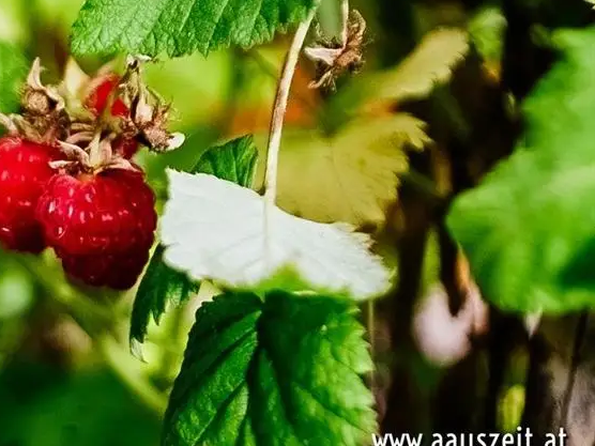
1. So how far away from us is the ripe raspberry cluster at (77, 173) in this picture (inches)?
I'd say 8.3 in.
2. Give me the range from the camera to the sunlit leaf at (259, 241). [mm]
Maybe 182 mm.
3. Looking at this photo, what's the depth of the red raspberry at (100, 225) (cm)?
Its depth is about 20.6 cm.
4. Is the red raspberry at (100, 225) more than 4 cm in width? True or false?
False
